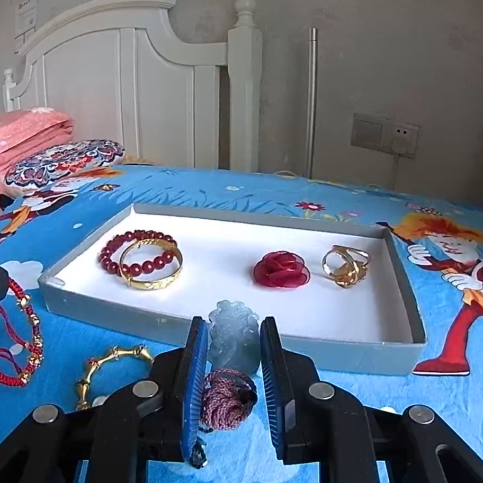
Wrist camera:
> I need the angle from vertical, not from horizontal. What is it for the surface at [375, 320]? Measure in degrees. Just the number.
87
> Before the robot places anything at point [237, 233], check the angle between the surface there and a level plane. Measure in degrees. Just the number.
30
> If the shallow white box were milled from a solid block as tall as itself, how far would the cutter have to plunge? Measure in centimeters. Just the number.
2.8
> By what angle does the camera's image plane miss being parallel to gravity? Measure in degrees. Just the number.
29
